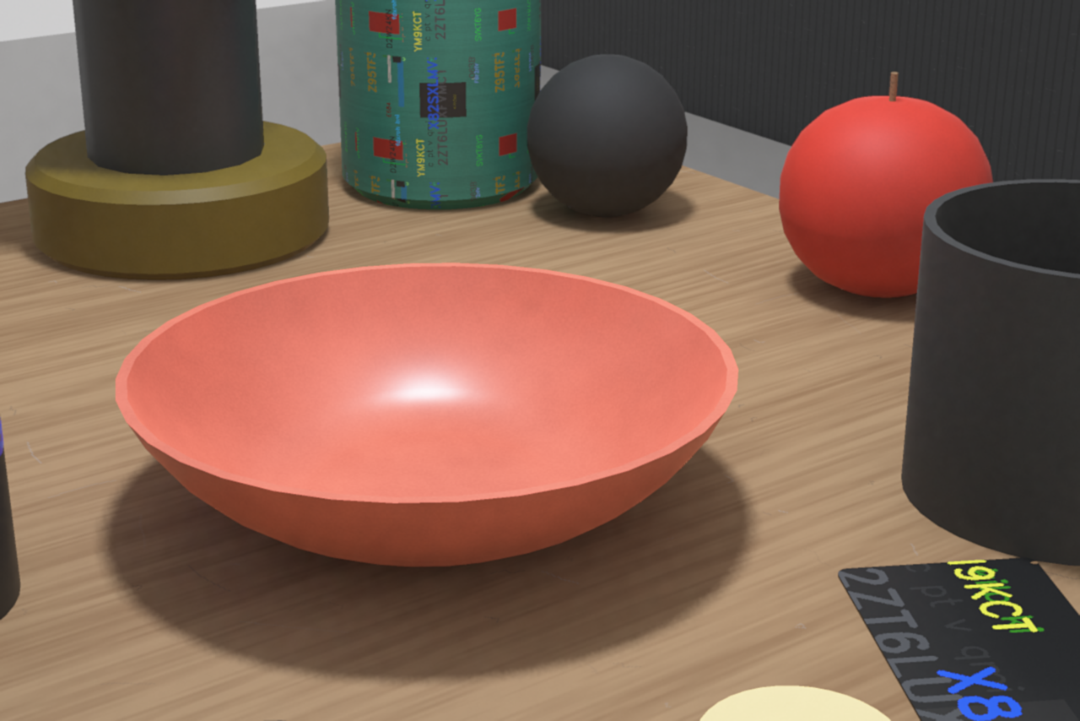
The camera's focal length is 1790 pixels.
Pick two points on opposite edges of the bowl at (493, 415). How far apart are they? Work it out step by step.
True size ≈ 15.4 cm
Endpoints: (123, 415), (722, 415)
Size in pixels = 722 - 123 = 599 px
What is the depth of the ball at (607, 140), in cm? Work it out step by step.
True size ≈ 6.5 cm
Endpoints: (607, 54), (607, 216)
Size in pixels = 216 - 54 = 162 px
Distance from the camera = focal length * true size / size in pixels = 1790 * 6.5 / 162 = 71.8 cm
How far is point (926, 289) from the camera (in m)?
0.482
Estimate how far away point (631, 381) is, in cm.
53.2
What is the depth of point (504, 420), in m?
0.544
